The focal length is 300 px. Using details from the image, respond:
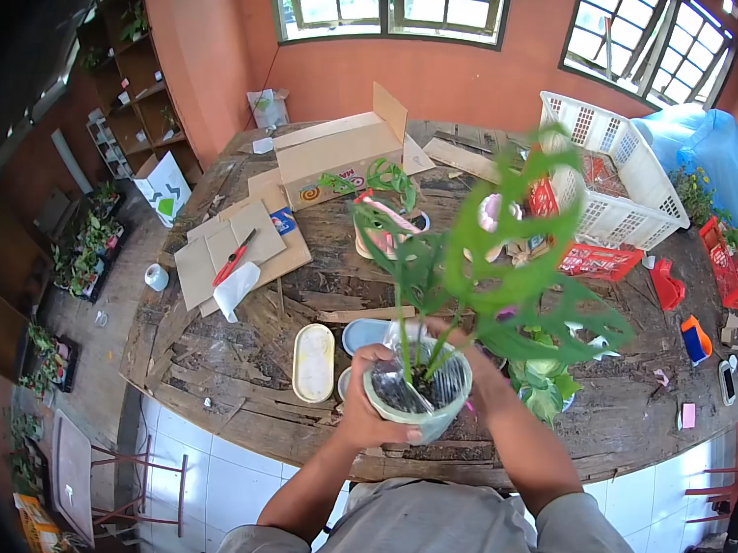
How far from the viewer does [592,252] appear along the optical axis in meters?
0.621

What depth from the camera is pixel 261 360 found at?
0.633 m

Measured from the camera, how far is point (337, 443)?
305 mm

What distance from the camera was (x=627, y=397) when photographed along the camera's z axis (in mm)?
503

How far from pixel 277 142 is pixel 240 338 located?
0.571 meters

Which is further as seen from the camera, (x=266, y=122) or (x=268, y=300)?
(x=266, y=122)

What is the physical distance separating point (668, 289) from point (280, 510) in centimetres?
110.9

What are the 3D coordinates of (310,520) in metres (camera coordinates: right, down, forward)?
(-0.087, 0.307, 0.285)

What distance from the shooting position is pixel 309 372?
602mm

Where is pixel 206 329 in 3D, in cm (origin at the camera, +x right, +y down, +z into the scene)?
(-41.9, 13.0, 68.1)

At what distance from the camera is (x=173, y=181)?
4.977 ft

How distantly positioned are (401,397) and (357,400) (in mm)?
55

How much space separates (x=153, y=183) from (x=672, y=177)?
2.484 meters

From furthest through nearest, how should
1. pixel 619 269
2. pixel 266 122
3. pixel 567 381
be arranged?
pixel 266 122 → pixel 619 269 → pixel 567 381

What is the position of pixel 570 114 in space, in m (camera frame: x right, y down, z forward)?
(0.600, -0.516, 0.673)

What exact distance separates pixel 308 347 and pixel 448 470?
39.0cm

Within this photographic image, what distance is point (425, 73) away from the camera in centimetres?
166.1

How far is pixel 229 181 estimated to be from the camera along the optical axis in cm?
95.4

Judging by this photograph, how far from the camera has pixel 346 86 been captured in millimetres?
1968

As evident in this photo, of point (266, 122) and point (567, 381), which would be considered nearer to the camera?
point (567, 381)

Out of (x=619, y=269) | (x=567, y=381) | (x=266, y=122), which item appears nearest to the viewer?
(x=567, y=381)

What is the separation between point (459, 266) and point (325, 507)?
1.115 ft

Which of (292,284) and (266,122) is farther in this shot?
(266,122)
